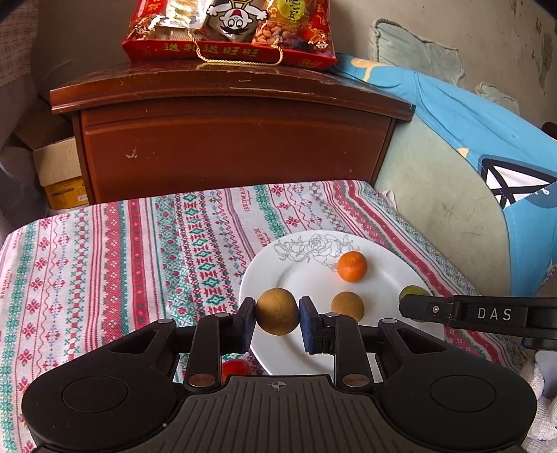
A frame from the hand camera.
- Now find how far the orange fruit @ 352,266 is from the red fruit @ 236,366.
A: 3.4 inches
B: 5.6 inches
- B
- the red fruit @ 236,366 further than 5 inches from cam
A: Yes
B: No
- A
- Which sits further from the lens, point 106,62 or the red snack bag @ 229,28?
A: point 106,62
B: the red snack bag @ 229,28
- A
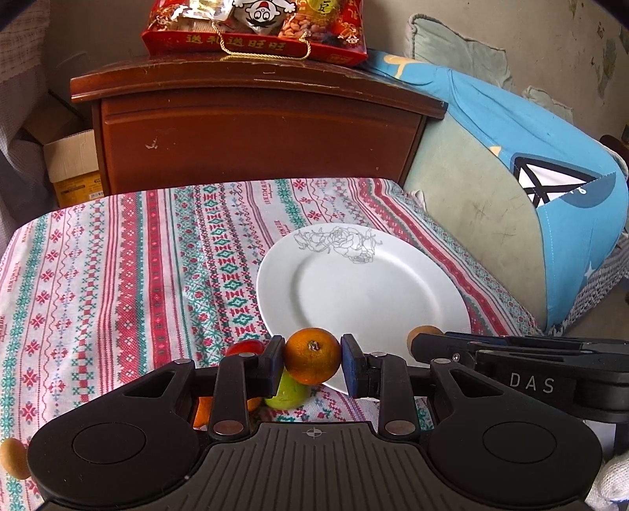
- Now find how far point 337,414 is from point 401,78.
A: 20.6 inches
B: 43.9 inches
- A
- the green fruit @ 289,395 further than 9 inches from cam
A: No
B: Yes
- A
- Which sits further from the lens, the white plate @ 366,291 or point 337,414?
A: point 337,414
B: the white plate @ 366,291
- B
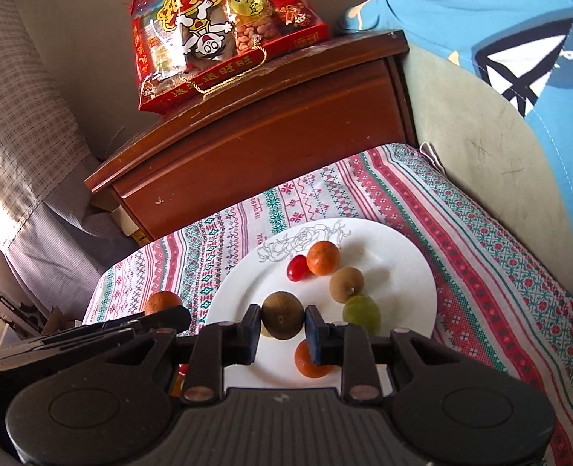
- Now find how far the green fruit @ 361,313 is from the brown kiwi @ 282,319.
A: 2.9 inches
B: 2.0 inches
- A
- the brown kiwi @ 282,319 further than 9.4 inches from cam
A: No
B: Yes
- A
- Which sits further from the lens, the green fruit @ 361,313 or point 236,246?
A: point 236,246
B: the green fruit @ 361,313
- A
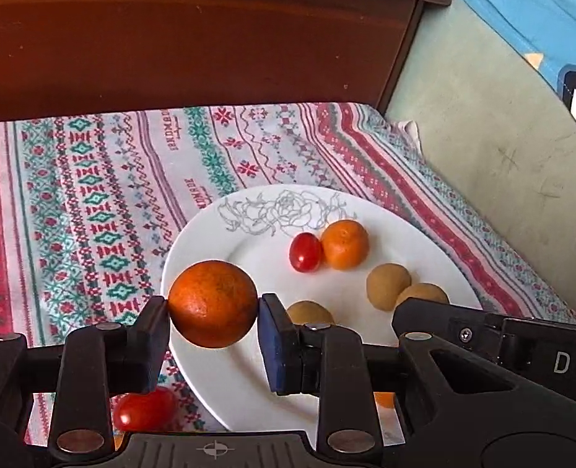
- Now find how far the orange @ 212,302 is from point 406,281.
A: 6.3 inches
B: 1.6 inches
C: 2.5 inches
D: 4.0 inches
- A
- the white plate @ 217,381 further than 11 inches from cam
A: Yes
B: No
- B
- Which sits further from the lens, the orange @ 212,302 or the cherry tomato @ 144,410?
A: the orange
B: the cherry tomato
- B
